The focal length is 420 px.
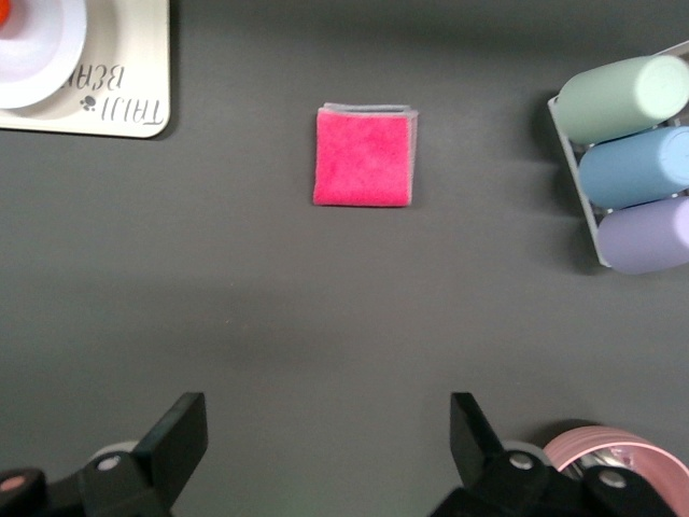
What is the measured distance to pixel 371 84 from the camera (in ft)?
1.684

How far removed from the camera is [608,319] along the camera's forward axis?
1.807ft

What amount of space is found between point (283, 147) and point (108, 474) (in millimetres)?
472

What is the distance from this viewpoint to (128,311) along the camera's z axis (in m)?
0.571

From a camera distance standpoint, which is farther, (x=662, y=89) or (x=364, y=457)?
(x=364, y=457)

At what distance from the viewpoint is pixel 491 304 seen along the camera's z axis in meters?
0.554

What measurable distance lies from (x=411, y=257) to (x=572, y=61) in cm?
30.6

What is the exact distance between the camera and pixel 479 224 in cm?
53.7

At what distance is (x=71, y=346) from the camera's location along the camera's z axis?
22.85 inches

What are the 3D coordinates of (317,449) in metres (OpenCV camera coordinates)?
(-0.044, 0.273, 0.598)

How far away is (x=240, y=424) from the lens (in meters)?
0.596

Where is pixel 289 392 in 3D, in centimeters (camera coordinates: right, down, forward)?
(-8.3, 18.6, 58.5)

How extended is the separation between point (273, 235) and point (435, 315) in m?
0.240

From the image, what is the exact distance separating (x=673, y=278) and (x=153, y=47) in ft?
2.383

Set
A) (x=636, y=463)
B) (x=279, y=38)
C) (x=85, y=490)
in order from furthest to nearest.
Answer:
(x=636, y=463)
(x=279, y=38)
(x=85, y=490)

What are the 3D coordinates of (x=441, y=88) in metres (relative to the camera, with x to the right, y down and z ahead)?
(0.116, -0.211, 0.511)

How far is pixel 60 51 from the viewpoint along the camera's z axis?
1.689ft

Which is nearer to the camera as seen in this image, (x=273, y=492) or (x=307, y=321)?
(x=307, y=321)

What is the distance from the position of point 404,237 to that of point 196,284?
0.286 m

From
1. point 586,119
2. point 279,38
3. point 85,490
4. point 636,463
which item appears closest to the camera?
point 85,490

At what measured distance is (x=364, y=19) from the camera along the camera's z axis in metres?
0.501

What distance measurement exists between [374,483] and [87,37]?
70.8 centimetres
